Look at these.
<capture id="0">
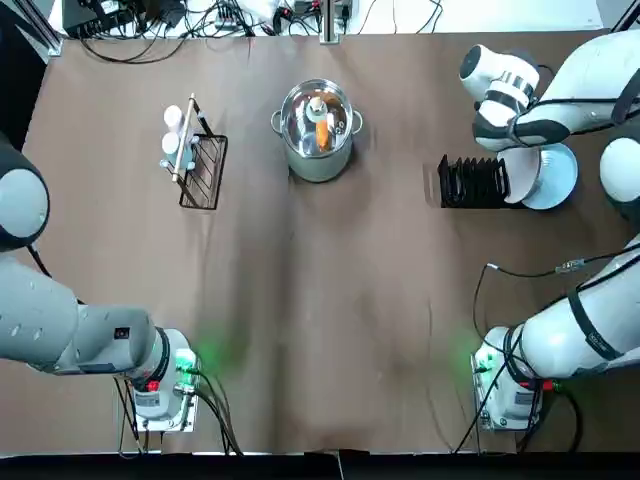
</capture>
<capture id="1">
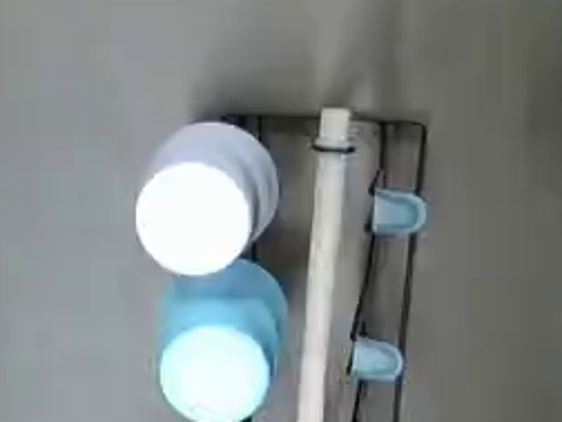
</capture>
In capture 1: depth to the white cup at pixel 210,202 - 0.414 metres.
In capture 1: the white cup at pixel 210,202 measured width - 0.063 metres.
